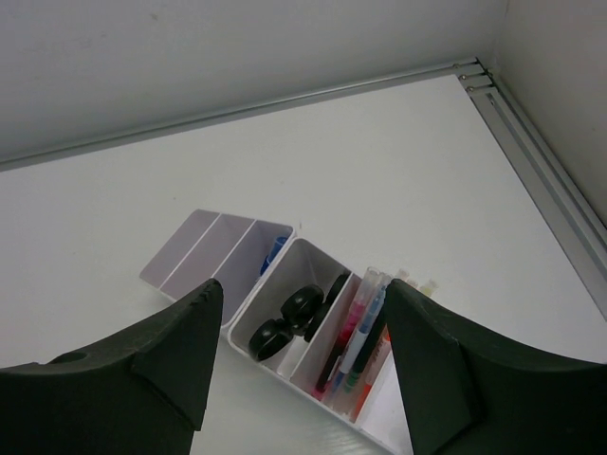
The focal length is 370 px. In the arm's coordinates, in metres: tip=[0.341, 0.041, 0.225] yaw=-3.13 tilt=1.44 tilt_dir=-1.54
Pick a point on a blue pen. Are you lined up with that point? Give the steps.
Blue pen: at (358, 336)
Spot straight below the gripper: (340, 387)
Offset right in the picture: about 0.019 m
Offset up in the picture: about 0.026 m
Picture right, in the arm's axes = (cos(yaw), sin(yaw)) = (cos(-3.13), sin(-3.13)) = (-1.000, -0.012)
Picture up, in the arm's axes = (-sin(yaw), cos(yaw)) = (0.012, -1.000)
Move = offset right * picture right + offset up * picture up = 0.019 * (-1.000, -0.012) + 0.026 * (0.012, -1.000) = (-0.019, -0.026) m
New position = tip + move = (0.341, 0.041) + (-0.019, -0.026) = (0.322, 0.015) m
Distance to move = sqrt((-0.019)^2 + (-0.026)^2) = 0.032 m
Lined up (within 0.02 m)? 0.032 >= 0.02, so no
